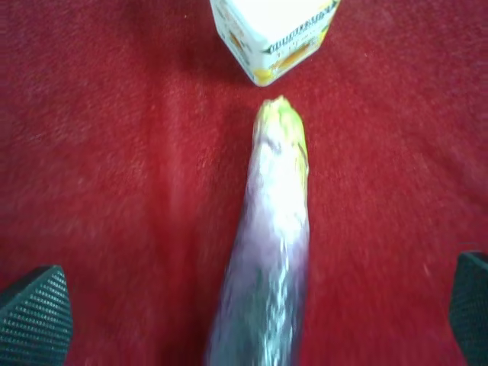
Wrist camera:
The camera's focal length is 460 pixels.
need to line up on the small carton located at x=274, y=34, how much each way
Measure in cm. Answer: right 0.8cm and up 5.5cm
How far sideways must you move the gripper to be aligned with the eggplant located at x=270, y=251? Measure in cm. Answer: right 0.8cm
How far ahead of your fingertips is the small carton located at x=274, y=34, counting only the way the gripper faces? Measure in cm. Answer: approx. 7.7cm
